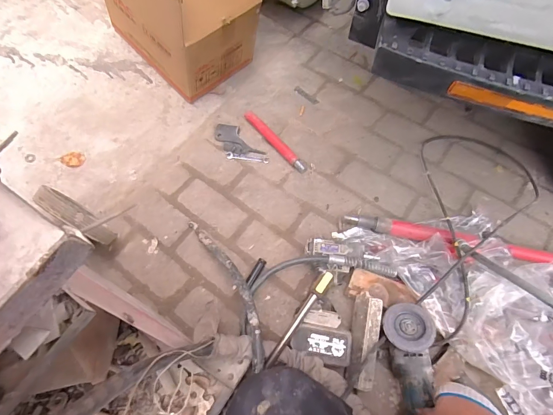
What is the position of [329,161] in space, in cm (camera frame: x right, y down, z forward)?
(14.1, -12.5, 92.1)

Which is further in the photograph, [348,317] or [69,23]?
[69,23]

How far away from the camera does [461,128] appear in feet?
3.13

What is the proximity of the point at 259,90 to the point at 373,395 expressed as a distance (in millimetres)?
839

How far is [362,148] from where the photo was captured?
36.86 inches

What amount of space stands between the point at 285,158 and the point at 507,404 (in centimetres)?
69.1

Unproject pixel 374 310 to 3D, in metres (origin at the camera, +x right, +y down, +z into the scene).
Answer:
(0.188, 0.199, 0.668)

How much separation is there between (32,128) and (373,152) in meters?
0.90

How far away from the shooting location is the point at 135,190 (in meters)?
0.89

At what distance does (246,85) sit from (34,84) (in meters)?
0.58

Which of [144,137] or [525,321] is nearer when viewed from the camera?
[525,321]

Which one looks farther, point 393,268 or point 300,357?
point 393,268

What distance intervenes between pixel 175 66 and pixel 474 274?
2.783 ft

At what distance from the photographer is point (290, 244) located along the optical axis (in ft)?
2.69

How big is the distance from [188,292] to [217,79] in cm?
63.3

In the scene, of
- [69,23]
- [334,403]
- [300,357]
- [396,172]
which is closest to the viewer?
[334,403]

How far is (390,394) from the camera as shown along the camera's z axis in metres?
0.69

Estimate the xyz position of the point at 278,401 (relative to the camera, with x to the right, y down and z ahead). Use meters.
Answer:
(0.002, 0.240, 0.424)

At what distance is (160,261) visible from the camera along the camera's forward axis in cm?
80.3

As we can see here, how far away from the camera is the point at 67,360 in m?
0.53

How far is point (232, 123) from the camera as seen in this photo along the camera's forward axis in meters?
0.99

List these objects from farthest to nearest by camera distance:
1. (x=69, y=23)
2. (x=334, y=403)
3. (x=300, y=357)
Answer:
(x=69, y=23) > (x=300, y=357) > (x=334, y=403)

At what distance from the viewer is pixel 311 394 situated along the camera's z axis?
0.44 meters
